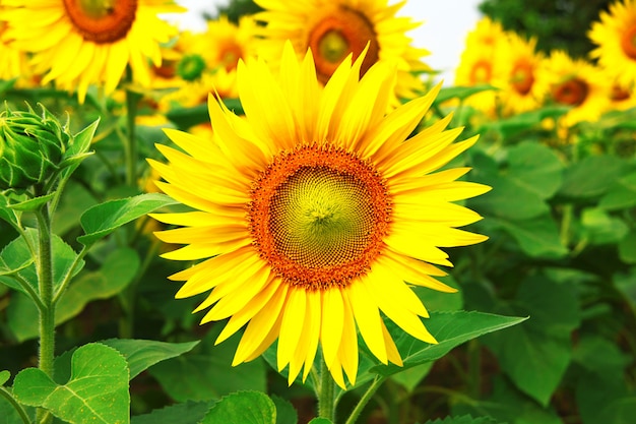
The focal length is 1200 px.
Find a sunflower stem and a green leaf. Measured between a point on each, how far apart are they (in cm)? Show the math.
Sunflower stem: at (131, 132), depth ≈ 108.9 cm
Green leaf: at (445, 336), depth ≈ 67.7 cm
Gap in the image plane ≈ 28.1 cm
Depth gap = 108.9 - 67.7 = 41.2 cm
Straight-line distance = √(gap in the image plane² + depth gap²) = √(28.1² + 41.2²) = 49.9 cm
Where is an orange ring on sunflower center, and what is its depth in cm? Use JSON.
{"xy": [319, 217], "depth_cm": 68.8}
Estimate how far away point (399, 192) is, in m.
0.69
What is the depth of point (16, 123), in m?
0.64
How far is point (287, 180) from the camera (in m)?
0.69
